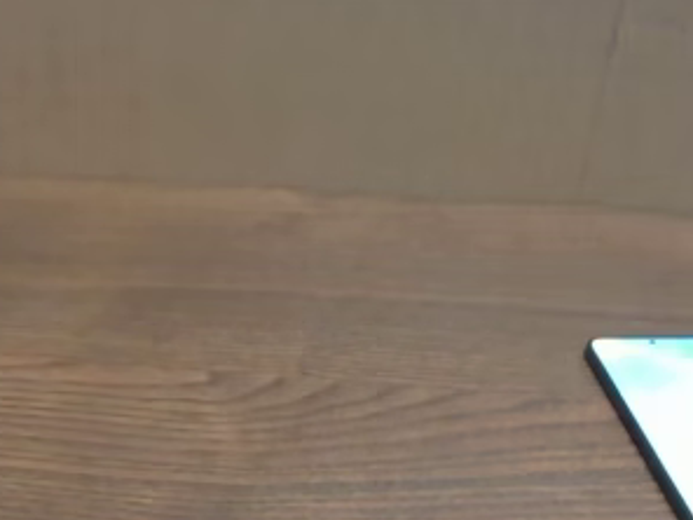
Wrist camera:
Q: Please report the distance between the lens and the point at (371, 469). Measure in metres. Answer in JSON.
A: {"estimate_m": 0.344}
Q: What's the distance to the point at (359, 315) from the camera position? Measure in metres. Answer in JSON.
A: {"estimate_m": 0.460}
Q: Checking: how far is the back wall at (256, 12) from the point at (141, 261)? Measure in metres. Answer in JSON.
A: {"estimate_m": 0.199}
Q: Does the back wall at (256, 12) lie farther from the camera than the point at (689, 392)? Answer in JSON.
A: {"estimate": true}
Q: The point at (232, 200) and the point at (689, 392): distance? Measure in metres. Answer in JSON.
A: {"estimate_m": 0.356}
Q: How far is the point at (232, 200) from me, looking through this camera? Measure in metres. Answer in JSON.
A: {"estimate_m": 0.600}
